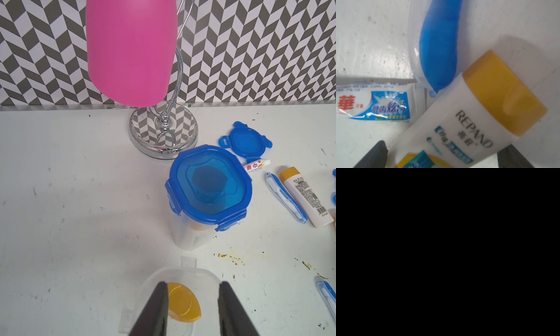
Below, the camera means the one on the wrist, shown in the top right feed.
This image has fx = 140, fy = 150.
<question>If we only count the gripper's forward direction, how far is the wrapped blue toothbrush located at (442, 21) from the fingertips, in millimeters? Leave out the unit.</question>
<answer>13</answer>
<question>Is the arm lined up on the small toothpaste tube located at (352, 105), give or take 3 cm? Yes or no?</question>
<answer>no</answer>
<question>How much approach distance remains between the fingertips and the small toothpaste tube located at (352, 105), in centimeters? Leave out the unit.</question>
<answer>1.1</answer>
